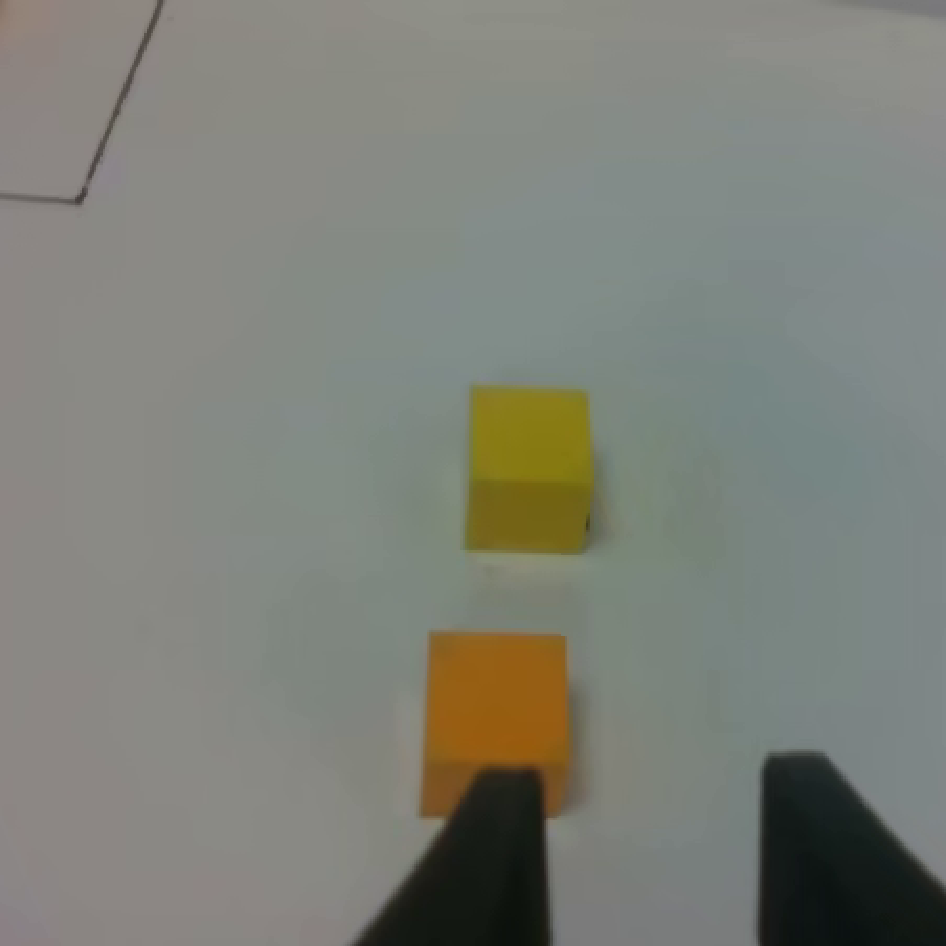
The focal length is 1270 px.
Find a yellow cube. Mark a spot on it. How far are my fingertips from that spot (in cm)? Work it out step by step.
Where the fingertips would meet: at (625, 821), depth ≈ 12.0 cm
Yellow cube: at (530, 467), depth ≈ 40.5 cm
Forward = object depth - fingertip depth = 40.5 - 12.0 = 28.5 cm
Right of the fingertips ≈ -2.4 cm
Down from the fingertips ≈ -4.1 cm
Total distance = √(forward² + right² + down²) = √(28.5² + (-2.4)² + (-4.1)²) = 28.9 cm
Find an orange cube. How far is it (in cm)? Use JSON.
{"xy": [497, 718], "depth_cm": 35.3}
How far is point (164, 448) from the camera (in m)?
0.435
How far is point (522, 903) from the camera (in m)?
0.095
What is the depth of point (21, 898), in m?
0.336
